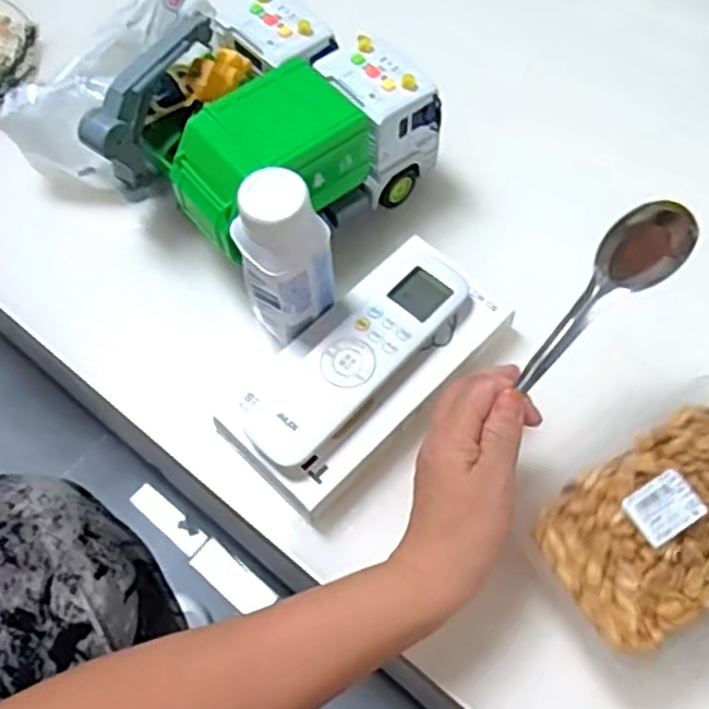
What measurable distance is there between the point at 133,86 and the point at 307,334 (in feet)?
0.636

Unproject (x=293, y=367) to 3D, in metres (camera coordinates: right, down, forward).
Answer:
(-0.038, 0.008, 0.458)

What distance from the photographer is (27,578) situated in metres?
0.388

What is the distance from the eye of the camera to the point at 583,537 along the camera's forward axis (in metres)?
0.408

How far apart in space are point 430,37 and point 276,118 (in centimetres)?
85.9

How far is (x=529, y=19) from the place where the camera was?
1171mm

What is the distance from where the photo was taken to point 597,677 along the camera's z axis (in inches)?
16.26

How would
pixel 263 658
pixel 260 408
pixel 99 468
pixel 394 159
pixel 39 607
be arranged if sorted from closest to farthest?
pixel 263 658 < pixel 39 607 < pixel 260 408 < pixel 394 159 < pixel 99 468

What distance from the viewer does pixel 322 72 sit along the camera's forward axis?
50.1cm

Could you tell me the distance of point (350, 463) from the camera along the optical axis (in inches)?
17.41

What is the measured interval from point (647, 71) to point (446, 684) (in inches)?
42.32

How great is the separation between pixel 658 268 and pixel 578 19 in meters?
0.934

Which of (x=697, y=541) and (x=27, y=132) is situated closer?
(x=697, y=541)

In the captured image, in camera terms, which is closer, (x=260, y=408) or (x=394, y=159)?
(x=260, y=408)

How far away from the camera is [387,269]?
0.496 m

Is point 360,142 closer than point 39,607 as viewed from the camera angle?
No

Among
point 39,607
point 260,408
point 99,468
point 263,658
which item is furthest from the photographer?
point 99,468

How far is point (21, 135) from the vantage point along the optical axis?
1.809 feet

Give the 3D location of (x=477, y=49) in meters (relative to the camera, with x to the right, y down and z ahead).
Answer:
(0.205, -0.510, 1.226)

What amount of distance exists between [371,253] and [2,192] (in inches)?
11.78

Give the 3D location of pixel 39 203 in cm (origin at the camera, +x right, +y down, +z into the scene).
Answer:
(-25.2, -12.1, 58.7)

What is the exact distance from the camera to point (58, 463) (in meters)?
0.925

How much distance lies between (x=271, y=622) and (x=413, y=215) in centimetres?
34.1
